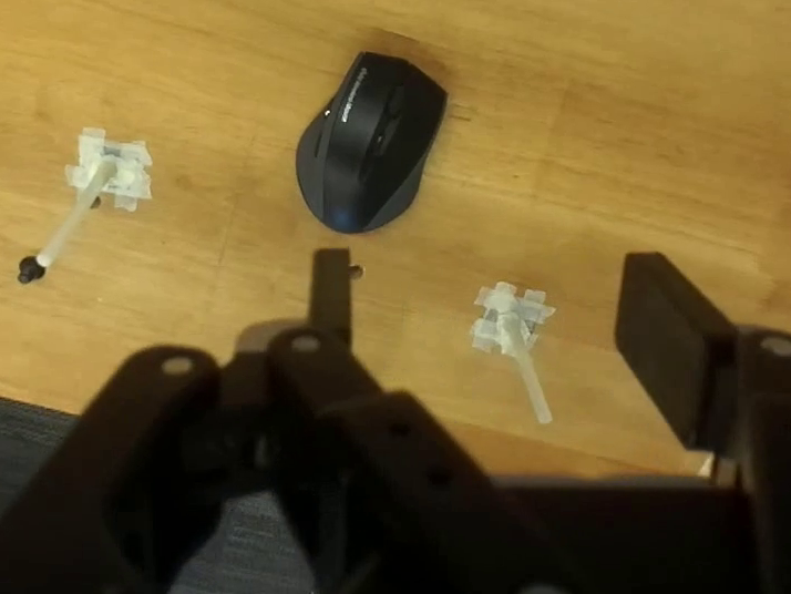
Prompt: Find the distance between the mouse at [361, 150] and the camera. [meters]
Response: Approximately 0.419 m.

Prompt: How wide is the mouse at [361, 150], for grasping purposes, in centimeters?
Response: roughly 6.5 cm

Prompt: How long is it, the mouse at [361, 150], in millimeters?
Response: close to 97 mm

